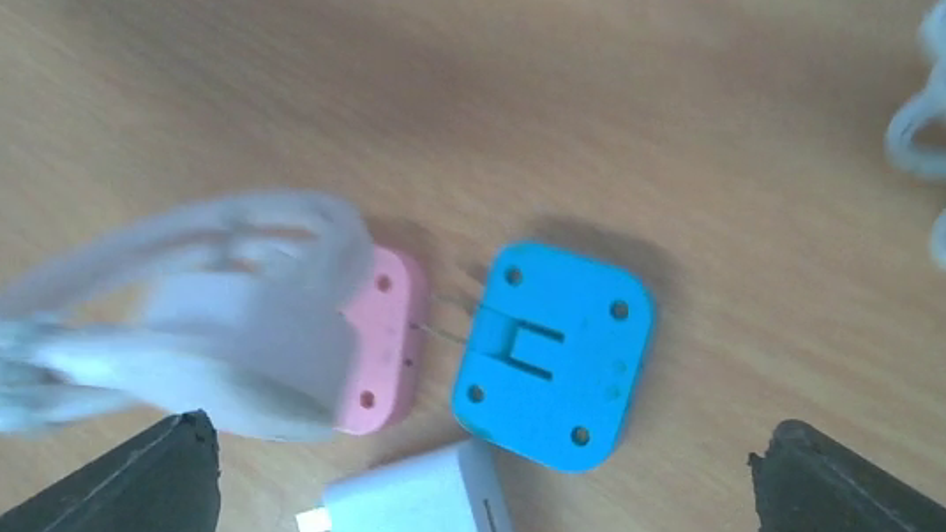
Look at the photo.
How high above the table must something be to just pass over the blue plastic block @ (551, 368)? 1.6 centimetres
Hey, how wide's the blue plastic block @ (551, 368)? 5.4 centimetres
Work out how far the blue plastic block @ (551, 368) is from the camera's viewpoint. 21.6 centimetres
